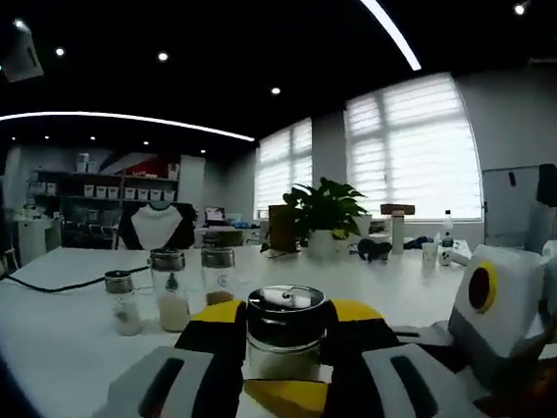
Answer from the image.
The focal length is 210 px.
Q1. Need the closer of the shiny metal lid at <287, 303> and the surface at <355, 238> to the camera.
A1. The shiny metal lid at <287, 303>.

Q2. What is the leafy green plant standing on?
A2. the white table

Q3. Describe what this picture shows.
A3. A gripper is at a jar with a metal lid over a white table, with more jars and a potted plant nearby and bright windows and shelves in the background.

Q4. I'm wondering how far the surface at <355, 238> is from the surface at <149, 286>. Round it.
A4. About 3 ft.

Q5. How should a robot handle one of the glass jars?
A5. grip it gently and keep it upright

